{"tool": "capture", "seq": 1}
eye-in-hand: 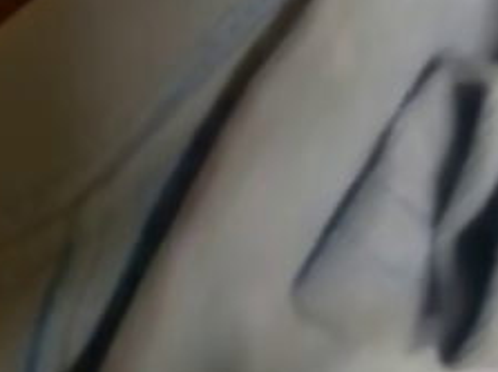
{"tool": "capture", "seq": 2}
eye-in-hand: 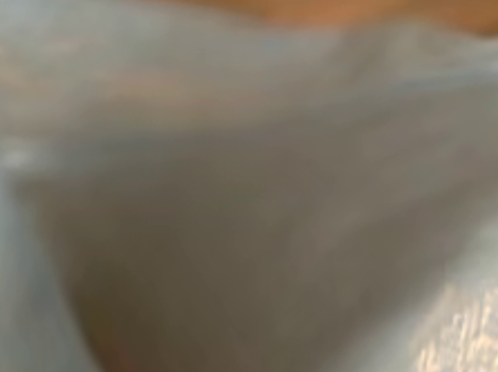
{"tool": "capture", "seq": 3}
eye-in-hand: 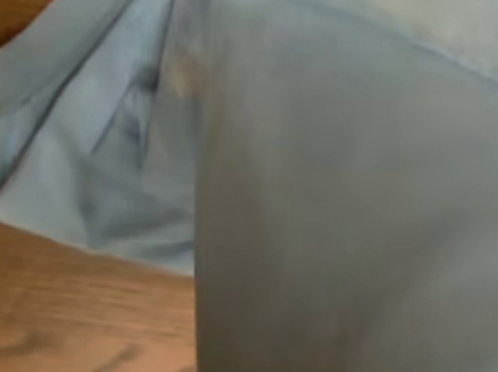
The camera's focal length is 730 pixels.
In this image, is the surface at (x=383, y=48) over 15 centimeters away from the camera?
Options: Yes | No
Yes
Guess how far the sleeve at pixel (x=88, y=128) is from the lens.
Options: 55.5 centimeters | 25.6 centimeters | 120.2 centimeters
25.6 centimeters
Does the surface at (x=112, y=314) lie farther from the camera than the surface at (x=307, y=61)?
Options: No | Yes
Yes
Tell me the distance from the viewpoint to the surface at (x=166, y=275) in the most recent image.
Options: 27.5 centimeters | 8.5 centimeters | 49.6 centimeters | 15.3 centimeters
27.5 centimeters
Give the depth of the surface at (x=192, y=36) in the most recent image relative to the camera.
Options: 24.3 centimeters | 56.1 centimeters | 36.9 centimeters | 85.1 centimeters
24.3 centimeters
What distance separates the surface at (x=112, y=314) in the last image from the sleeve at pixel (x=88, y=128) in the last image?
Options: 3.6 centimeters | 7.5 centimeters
7.5 centimeters
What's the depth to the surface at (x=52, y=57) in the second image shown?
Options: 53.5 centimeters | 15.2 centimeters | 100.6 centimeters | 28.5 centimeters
28.5 centimeters
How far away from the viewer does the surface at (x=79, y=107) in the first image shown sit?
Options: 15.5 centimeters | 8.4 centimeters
8.4 centimeters
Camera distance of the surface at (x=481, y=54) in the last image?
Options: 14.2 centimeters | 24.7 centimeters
24.7 centimeters
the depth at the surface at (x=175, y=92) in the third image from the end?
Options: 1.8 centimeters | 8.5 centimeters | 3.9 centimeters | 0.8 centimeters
8.5 centimeters
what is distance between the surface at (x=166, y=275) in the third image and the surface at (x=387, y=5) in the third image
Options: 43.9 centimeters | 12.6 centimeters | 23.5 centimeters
12.6 centimeters
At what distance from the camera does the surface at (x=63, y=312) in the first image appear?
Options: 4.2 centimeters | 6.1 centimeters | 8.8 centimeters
8.8 centimeters
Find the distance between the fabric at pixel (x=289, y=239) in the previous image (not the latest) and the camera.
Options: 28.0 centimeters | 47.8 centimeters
28.0 centimeters
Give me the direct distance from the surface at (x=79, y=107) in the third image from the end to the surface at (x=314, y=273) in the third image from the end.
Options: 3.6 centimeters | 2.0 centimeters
3.6 centimeters
